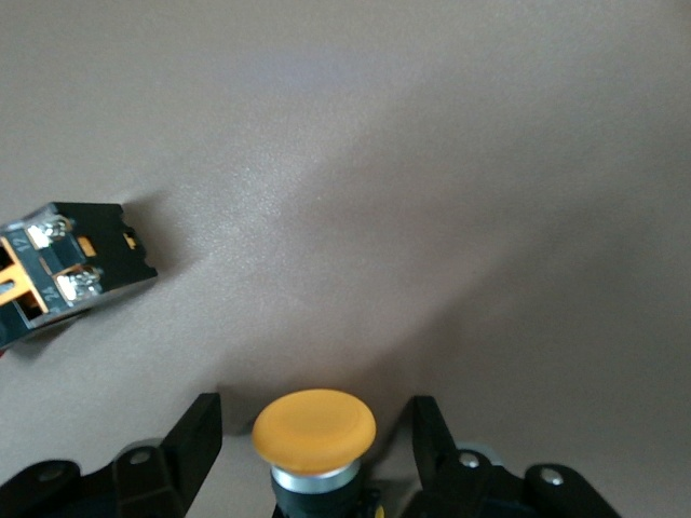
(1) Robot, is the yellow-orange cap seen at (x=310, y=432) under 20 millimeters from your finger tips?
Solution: No.
